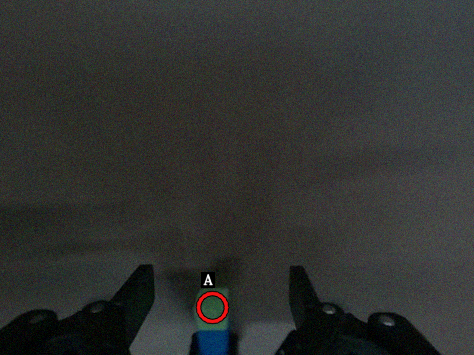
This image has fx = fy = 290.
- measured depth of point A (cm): 18
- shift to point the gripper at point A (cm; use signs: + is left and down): 1, 3
